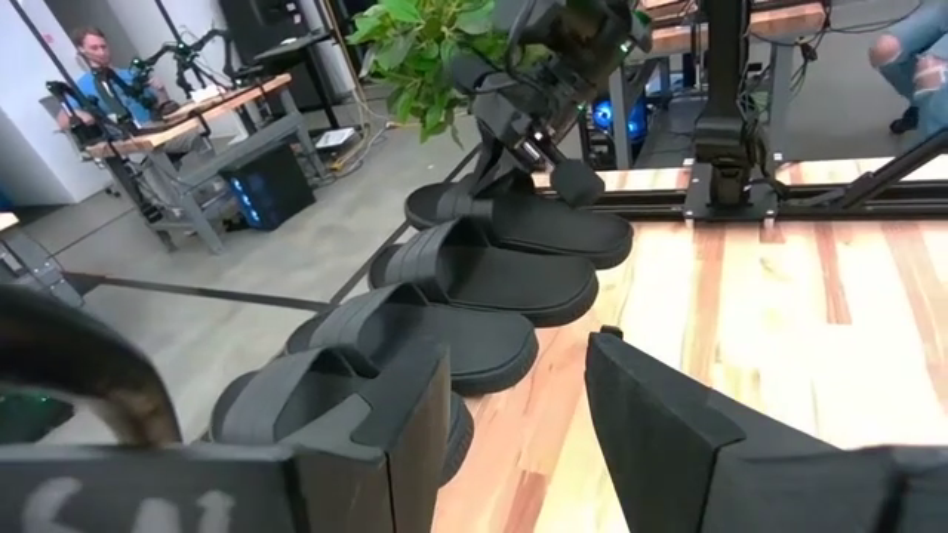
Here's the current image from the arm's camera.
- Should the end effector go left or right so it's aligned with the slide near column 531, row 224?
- right
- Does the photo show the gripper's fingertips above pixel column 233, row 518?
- yes
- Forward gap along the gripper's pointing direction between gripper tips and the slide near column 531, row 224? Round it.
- ~40 cm
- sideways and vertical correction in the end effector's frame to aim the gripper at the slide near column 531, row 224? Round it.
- 5 cm to the right / 7 cm down
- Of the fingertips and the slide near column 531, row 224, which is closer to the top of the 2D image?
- the slide near column 531, row 224
